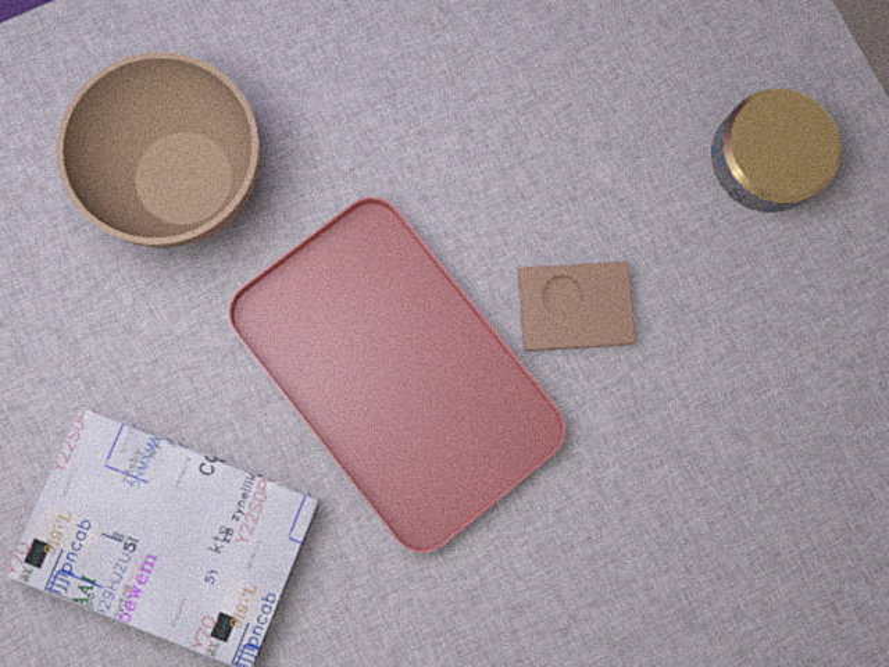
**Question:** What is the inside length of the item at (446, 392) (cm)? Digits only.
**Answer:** 22.4

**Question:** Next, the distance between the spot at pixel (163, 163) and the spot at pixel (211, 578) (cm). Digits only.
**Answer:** 29.5

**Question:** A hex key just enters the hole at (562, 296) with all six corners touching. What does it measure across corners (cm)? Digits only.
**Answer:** 3.0

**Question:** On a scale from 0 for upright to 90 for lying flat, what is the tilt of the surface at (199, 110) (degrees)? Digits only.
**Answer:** 30

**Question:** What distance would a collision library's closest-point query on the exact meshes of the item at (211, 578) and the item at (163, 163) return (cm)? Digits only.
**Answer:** 11.6

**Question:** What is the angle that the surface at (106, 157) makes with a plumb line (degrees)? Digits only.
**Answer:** 28

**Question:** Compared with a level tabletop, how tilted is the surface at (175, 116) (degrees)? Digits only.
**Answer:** 57

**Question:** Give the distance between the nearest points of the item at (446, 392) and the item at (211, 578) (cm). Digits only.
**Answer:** 2.4

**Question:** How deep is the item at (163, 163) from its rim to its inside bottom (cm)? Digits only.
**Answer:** 6.6

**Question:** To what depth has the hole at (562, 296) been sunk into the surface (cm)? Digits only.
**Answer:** 0.5

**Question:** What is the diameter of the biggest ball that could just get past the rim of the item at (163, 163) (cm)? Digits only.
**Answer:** 12.2

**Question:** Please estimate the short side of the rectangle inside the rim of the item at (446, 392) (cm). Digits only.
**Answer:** 14.0

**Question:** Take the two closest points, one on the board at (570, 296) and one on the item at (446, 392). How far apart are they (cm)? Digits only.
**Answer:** 0.9

